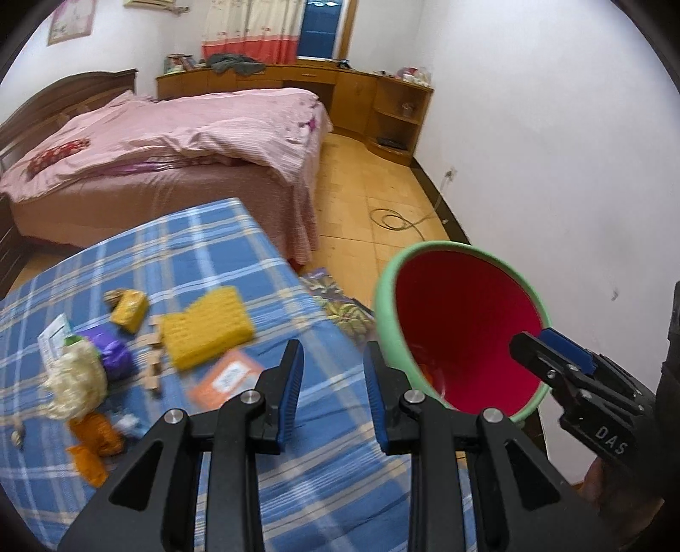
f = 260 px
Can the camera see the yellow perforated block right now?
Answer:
yes
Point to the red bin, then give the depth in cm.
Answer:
(463, 336), 40.8cm
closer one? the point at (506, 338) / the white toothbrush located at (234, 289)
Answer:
I don't see the white toothbrush anywhere in the frame.
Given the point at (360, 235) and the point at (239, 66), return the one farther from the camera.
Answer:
I'd go with the point at (239, 66).
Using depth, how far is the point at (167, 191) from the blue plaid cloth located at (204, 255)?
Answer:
It's about 60.1cm.
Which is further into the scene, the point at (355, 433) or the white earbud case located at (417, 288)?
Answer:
The camera can't see the white earbud case from here.
